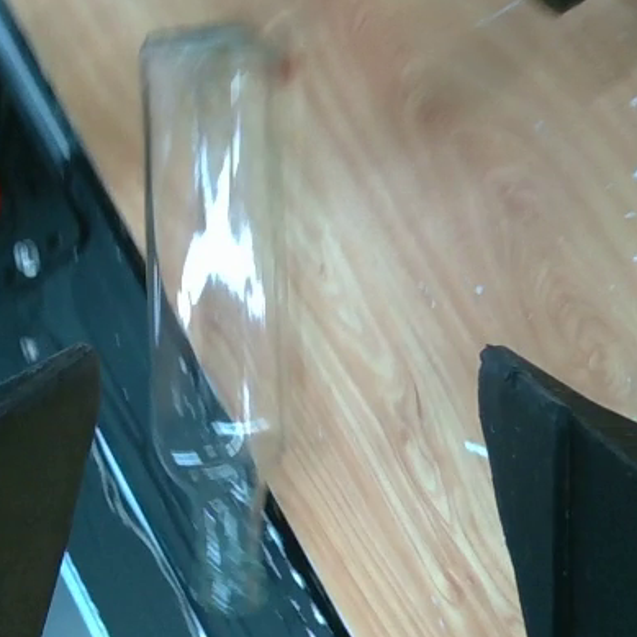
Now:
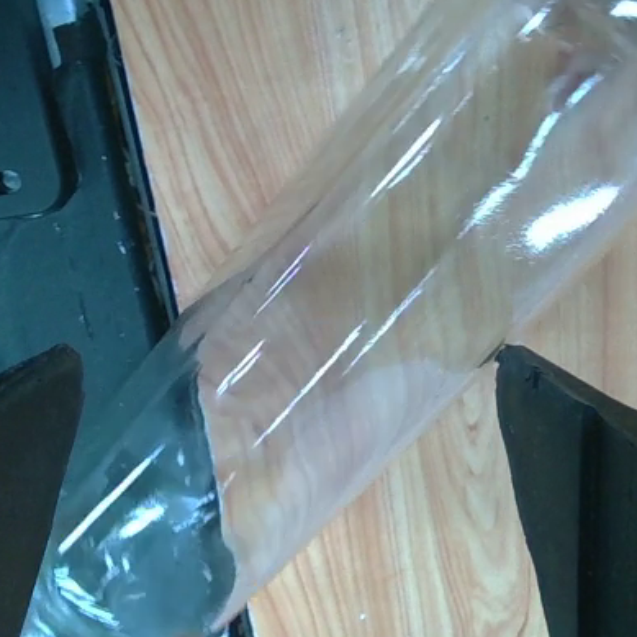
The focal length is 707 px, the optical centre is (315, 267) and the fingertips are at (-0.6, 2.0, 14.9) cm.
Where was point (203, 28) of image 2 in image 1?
[125, 135]
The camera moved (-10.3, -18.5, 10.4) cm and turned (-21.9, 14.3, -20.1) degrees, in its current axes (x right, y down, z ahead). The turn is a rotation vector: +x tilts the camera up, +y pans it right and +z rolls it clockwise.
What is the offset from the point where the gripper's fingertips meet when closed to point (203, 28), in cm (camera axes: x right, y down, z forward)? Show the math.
In image 1: (125, 135)
Lens distortion: small
Corrected for the turn = (125, 135) rotated by (21.9, -14.3, 20.1) degrees = (-6, -333)
Disparity in y = -333 - 28 = -361 px
Pixels from centre = -333 - 267 = -600 px
Depth = (focal length * move down - pixels from centre * move ahead) / disparity = (707 * (-18.5) - (-600) * 10.4) / (-361) = (-13079.5 - (-6240)) / (-361) = -6839.5 / (-361) = 18.9 cm
Right of the camera = (x - centre x) * depth / focal length = (203 - 315) * 18.9 / 707 = -3.0 cm
Down from the camera = (y - centre y) * depth / focal length = (28 - 267) * 18.9 / 707 = -6.4 cm
From the fingertips = (right, down, depth) - fingertips = (-3.0, -6.4, 18.9) - (-0.6, 2.0, 14.9) = (-2.4, -8.4, 4.0) cm
If I closed now, would that point be between the fingertips? no
